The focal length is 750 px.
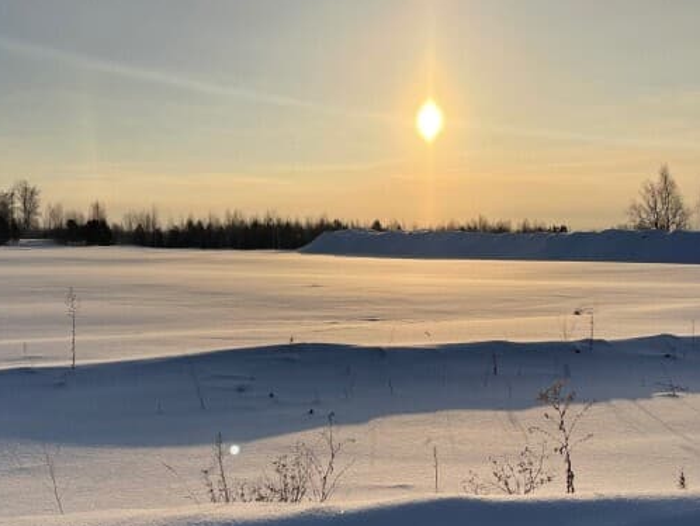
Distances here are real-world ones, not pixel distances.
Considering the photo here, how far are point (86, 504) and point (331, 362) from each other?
4096 millimetres

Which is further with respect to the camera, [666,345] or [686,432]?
[666,345]

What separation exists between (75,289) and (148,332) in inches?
340

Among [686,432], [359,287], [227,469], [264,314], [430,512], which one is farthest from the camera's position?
[359,287]

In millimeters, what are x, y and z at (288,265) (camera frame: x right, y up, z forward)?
(-2741, -111, 33398)

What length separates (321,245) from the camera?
5397 centimetres

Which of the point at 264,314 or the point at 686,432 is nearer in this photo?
the point at 686,432

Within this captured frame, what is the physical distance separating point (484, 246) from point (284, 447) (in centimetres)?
4328

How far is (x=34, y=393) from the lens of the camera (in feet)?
22.6

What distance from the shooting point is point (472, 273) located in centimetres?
2842

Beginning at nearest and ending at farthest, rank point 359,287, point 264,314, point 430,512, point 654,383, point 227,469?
point 430,512, point 227,469, point 654,383, point 264,314, point 359,287

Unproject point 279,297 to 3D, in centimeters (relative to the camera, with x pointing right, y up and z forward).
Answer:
(-165, -81, 1736)

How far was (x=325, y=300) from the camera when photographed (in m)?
16.8

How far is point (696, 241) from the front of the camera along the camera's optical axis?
40.6 m

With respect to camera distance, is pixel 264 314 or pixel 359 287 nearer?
pixel 264 314

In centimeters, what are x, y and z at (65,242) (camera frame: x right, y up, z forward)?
(-2524, 178, 6569)

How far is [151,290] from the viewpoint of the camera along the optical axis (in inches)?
737

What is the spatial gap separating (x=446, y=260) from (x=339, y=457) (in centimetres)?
3643

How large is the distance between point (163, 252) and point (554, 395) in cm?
4347

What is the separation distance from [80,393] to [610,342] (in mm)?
6244

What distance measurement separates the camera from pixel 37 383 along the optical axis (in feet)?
23.2

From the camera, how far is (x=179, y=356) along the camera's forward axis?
26.3 ft

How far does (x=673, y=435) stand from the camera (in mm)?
6217
